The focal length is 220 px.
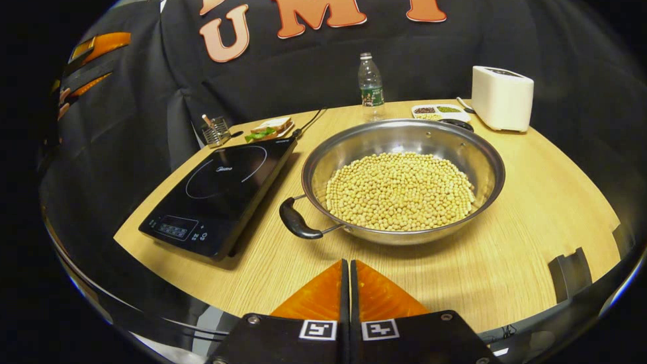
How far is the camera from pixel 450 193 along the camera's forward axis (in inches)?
9.83

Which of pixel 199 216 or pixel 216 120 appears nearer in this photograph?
pixel 199 216

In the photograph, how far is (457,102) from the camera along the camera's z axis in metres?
0.549

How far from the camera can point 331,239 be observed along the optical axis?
264 millimetres

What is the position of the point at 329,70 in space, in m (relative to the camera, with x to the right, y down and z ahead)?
(0.010, -0.482, 0.709)

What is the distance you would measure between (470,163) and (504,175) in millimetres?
94

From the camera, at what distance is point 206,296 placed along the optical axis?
0.702ft

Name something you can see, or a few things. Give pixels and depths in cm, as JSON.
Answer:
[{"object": "light wooden table", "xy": [517, 239], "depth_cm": 16.5}]

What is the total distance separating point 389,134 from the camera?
0.350m

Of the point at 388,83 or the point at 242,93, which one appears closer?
the point at 388,83

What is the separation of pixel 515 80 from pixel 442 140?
27.2 cm

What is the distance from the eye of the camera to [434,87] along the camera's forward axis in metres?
0.645

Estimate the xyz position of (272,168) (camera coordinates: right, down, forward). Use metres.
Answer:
(-0.090, -0.026, 0.363)

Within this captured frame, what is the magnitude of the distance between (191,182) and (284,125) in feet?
1.109

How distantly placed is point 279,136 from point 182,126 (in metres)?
0.665

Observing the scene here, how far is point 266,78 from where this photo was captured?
773mm

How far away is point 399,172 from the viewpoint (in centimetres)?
31.8

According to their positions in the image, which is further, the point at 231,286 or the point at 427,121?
the point at 427,121
